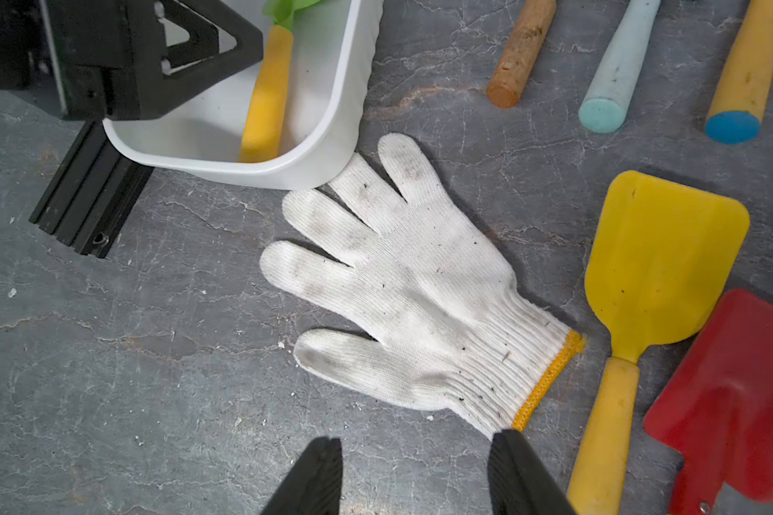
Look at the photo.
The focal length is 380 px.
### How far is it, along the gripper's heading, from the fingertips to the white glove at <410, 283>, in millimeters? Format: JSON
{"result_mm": 153}

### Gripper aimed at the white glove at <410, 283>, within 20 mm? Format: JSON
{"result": false}

